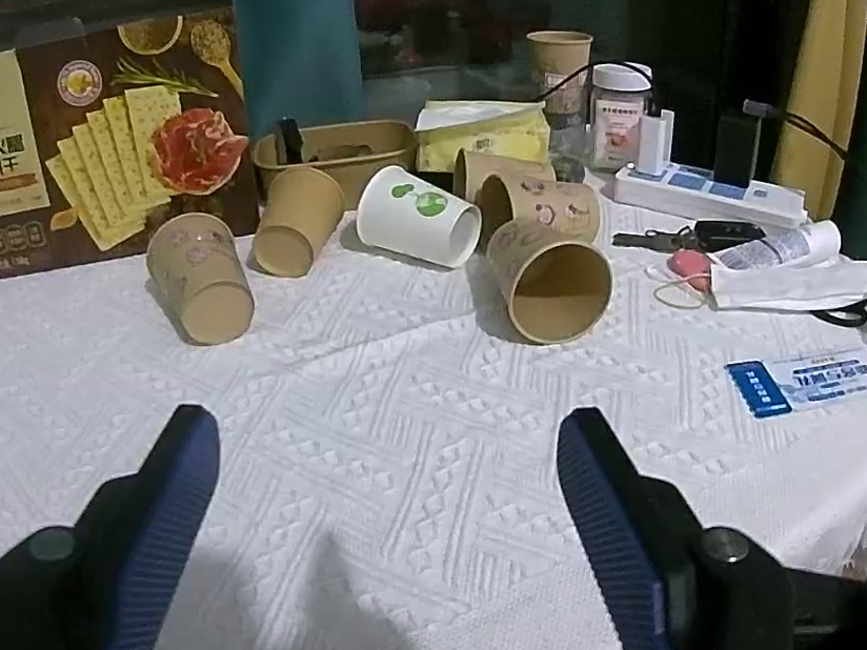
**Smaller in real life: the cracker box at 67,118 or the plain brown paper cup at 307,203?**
plain brown paper cup

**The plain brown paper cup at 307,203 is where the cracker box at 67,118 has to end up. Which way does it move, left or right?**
right

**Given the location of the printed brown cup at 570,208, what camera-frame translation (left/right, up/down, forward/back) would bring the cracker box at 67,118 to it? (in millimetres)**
right by 441 / down by 86 / back by 16

